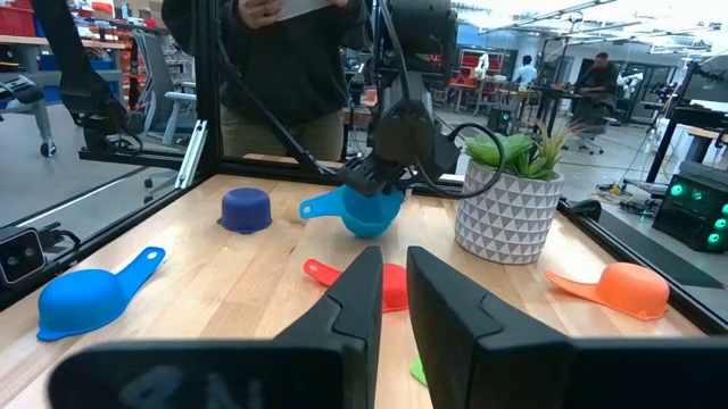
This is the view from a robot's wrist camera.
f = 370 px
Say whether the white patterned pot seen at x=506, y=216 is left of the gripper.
no

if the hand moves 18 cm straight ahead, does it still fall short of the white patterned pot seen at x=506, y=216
yes

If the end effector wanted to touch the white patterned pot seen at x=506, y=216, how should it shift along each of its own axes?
17.7 cm to the right / 13.1 cm down / 35.9 cm forward

